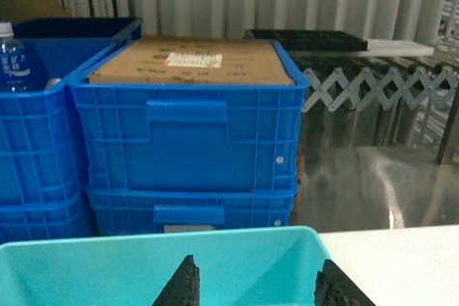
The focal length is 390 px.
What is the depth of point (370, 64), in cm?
145.9
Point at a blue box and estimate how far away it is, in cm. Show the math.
Location: (162, 138)
Endpoints: (85, 136), (300, 114)
Size in pixels = √((300 - 85)² + (136 - 114)²) = 216 px
Physical size ≈ 29.1 cm
Depth = focal length · physical size / size in pixels = 390 · 29.1 / 216 = 52.5 cm
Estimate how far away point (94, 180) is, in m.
0.56
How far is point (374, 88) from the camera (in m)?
1.44
